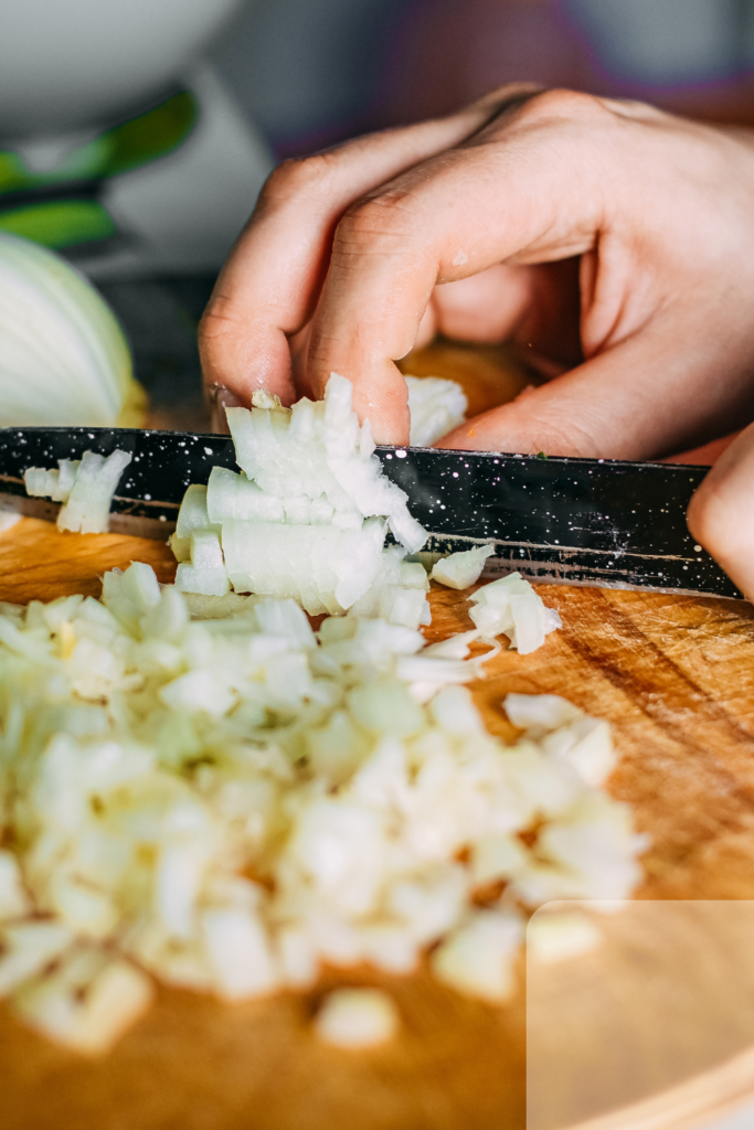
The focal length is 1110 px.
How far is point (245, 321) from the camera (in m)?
0.240
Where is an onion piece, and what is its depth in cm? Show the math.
Location: (81, 489)
Endpoints: (30, 494), (119, 480)
Size in the image = √((119 - 30)² + (494 - 480)²) = 90 px
Real size ≈ 1.9 cm
Depth = focal length · real size / size in the image = 1110 · 1.9 / 90 = 23.4 cm
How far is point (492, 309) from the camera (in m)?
0.304
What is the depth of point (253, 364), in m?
0.239
